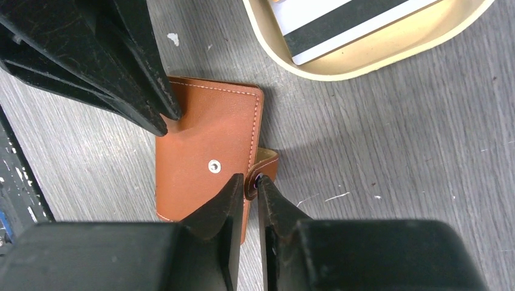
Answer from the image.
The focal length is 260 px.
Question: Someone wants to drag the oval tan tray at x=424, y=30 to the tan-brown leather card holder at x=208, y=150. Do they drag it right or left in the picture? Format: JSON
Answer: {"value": "left"}

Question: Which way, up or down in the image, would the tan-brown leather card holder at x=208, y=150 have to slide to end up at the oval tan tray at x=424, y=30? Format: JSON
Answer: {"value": "up"}

